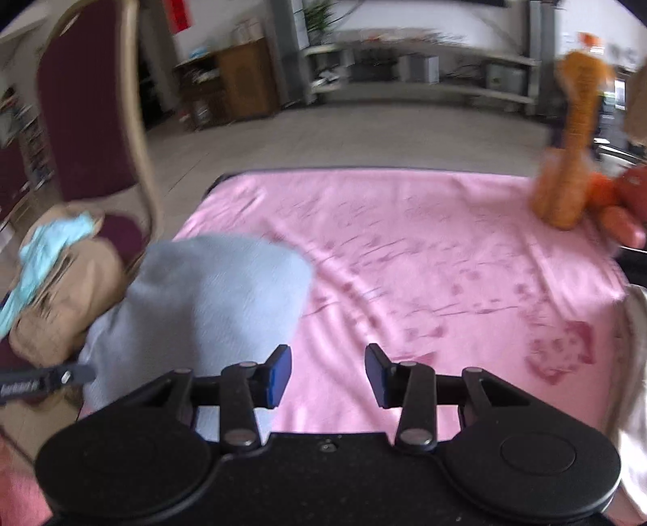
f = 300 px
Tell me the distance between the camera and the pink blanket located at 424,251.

357 mm.

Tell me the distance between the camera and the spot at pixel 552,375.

225 mm.

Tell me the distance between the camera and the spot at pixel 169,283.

262 mm.

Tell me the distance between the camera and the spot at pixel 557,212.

327 mm.

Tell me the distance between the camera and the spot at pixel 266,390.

92 mm.

